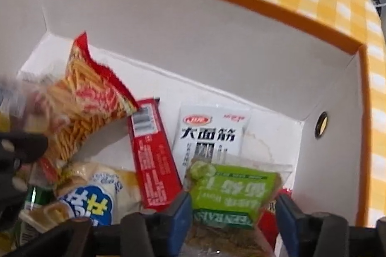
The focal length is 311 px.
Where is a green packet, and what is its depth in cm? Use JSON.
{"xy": [235, 195], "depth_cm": 17.8}
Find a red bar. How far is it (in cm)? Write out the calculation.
Location: (152, 154)
Opposite edges: (133, 158), (170, 150)
Size in the image = √((170 − 133)² + (158 − 150)²) = 38 px
Real size ≈ 2.7 cm
Depth = focal length × real size / size in the image = 311 × 2.7 / 38 = 22.1 cm
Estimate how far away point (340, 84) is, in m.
0.229
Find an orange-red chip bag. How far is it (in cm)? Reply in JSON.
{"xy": [86, 109], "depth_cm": 19.4}
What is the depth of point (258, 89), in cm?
27.7
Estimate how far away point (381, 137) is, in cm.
32.1
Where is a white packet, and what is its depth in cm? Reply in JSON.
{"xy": [211, 133], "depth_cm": 24.3}
